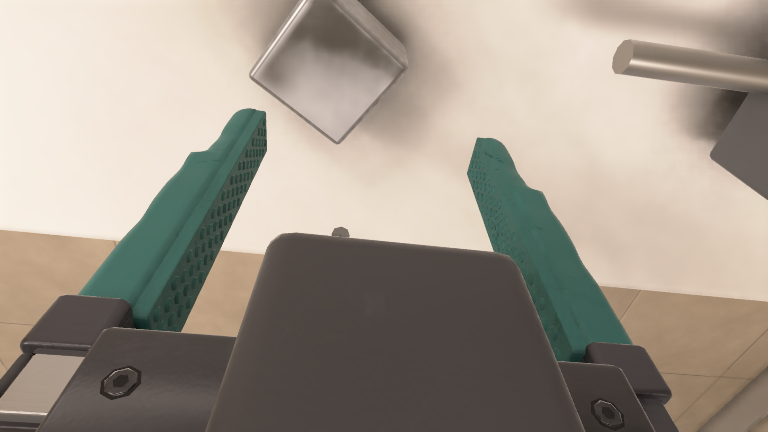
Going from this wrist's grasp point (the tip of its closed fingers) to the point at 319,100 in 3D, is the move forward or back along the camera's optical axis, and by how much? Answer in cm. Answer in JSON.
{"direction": "forward", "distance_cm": 3.6}

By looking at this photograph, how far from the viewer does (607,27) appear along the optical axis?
220mm

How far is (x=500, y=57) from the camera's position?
0.229 metres

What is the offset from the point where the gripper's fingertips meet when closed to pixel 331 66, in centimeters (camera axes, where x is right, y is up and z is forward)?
(-1.9, 4.0, 2.7)

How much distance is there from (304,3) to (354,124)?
0.058 meters

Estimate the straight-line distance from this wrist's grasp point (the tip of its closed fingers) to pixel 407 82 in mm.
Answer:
86

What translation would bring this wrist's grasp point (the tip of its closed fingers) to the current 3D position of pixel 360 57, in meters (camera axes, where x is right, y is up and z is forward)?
(-0.006, 0.043, 0.025)

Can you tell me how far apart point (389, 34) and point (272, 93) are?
6.6 centimetres

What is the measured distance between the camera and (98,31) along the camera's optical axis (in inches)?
8.62

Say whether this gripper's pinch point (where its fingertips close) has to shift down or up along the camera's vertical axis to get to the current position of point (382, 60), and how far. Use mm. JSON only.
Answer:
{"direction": "up", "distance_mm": 42}

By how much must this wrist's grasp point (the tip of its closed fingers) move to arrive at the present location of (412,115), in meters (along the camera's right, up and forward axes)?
(0.022, 0.031, 0.081)

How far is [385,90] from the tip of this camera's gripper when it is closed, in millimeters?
47

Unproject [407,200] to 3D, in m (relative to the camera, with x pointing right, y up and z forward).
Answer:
(0.016, 0.010, 0.282)

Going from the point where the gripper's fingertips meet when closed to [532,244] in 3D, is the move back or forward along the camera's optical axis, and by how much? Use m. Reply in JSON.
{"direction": "back", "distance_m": 0.055}

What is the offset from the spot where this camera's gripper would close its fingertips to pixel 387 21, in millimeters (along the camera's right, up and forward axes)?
(7, 72, 51)

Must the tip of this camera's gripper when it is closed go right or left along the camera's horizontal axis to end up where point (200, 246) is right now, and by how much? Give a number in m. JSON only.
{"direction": "left", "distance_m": 0.038}

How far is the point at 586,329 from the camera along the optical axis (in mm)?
87

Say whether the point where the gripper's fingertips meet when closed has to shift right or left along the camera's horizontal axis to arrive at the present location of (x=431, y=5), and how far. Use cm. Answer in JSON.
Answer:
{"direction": "right", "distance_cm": 2.9}

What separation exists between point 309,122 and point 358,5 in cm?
6.0

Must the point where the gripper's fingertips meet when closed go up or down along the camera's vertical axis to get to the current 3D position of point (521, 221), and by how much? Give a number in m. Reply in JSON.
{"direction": "down", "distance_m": 0.030}
